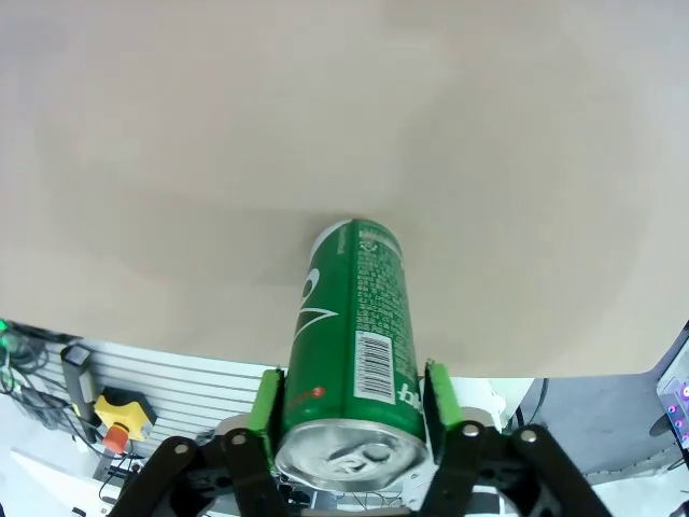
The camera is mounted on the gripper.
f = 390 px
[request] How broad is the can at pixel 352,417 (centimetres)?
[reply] around 4.2 cm
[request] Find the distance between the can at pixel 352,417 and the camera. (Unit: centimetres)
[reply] around 10.1 cm
